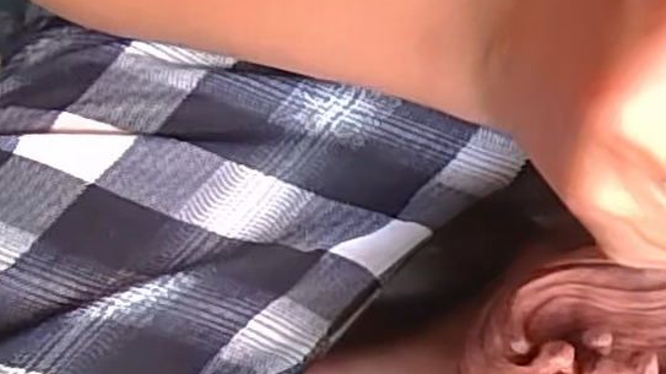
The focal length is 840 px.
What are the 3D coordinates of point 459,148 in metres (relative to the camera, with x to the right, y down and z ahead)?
(0.048, -0.015, 0.333)

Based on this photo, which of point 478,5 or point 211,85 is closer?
point 478,5

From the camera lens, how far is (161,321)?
284mm

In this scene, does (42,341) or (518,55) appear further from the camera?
(42,341)

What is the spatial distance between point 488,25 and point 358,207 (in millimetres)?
128

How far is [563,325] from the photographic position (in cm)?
23.7

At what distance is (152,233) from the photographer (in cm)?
29.2

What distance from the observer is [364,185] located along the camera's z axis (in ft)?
1.06

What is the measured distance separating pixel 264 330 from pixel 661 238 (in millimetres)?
172

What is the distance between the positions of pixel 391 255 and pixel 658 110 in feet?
0.67

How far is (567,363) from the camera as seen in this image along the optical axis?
0.708 feet

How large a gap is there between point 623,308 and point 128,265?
15.7 centimetres

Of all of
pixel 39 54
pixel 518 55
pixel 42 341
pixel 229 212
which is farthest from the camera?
pixel 39 54

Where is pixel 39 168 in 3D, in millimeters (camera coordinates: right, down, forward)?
(-106, -7, 293)

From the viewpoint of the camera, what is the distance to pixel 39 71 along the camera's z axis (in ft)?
1.06

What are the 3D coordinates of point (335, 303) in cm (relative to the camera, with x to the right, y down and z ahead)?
(0.0, 4.5, 32.9)

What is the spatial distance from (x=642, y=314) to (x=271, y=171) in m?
0.13

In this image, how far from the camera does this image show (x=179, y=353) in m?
0.29

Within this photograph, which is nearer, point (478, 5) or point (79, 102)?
point (478, 5)

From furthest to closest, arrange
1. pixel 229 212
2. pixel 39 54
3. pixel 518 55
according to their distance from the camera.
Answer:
1. pixel 39 54
2. pixel 229 212
3. pixel 518 55

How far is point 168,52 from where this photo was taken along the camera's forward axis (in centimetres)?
32.1

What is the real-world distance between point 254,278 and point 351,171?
5.7cm

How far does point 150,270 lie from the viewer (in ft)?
0.94
